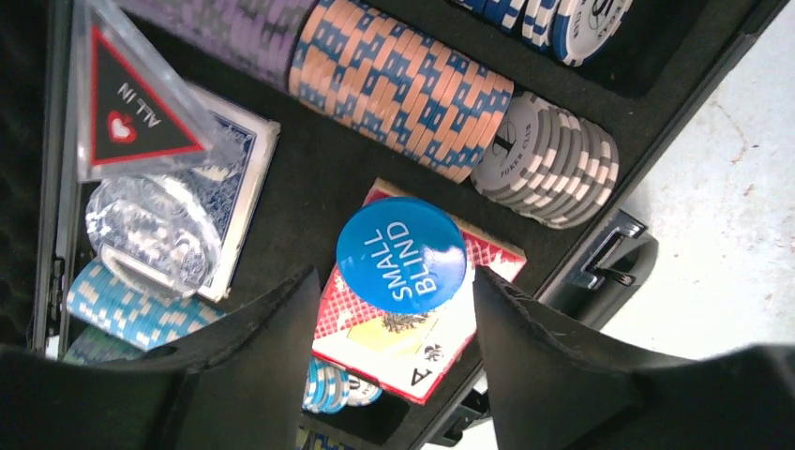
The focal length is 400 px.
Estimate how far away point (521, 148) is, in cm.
13.7
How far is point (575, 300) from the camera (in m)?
0.20
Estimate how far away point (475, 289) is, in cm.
13.6
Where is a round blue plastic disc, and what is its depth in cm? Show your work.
Pixel: (401, 250)
Edges: (337, 255), (465, 255)
Size in pixels = 465 - 337 = 128 px
Real size ≈ 4.9 cm
Distance from the camera = focal length * real size / size in pixels = 400 * 4.9 / 128 = 15.3 cm
